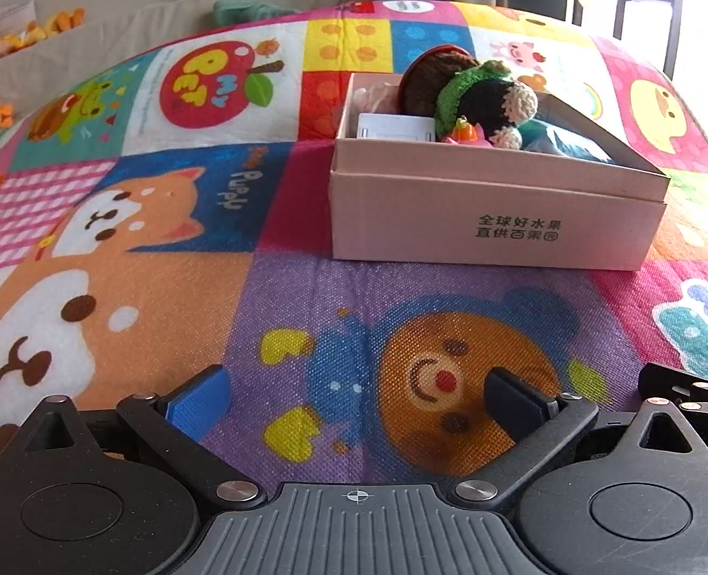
**Please report how much more distance separates the camera from the white flat case at (x=396, y=128) than from the small orange-and-pink toy at (x=463, y=131). (in centimetres) No need to be exact. Answer in JSON.**
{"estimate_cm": 4}

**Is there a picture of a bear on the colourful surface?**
Yes, there is.

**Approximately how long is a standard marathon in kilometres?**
About 42 kilometres.

**Tell me the distance from the viewpoint to the cardboard box at (x=496, y=221). (in centimetres) No need to be exact. Answer in JSON.**
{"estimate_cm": 20}

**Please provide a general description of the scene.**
A colourful mat with cartoon animals and patchwork squares covers the surface. An open container filled with assorted small items, including a knitted or crocheted piece in dark and green yarn, rests on it. The dark jaws of a gripper are visible along the lower edge of the view.

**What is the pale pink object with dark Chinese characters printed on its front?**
It is an open box holding several small items.

